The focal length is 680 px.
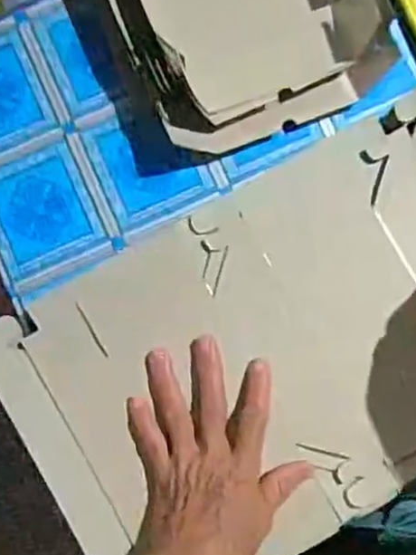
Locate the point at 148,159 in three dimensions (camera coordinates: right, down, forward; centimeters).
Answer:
(-4.6, -9.0, 53.7)

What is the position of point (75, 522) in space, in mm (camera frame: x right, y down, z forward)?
(-95, 176, 472)

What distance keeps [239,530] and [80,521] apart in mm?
119

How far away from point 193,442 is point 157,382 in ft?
0.166

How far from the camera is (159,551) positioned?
428 mm

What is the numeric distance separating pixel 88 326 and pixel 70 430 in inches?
3.05

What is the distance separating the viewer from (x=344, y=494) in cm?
47.2

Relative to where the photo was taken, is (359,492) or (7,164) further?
(7,164)

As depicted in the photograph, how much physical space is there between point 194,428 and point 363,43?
0.308 metres

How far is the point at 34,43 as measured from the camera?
0.552 meters

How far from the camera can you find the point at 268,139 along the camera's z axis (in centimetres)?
54.5

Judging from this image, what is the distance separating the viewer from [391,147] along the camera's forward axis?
0.516 meters

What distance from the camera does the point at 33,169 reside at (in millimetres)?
537

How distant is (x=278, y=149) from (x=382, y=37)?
10.8cm

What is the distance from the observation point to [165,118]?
50.0cm

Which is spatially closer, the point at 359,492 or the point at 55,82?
the point at 359,492

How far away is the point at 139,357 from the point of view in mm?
504

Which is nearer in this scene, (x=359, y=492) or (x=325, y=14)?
(x=359, y=492)

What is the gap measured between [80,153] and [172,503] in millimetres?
276

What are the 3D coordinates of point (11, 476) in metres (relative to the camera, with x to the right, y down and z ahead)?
(-0.137, 0.138, 0.461)

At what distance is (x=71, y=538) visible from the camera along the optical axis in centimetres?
46.7
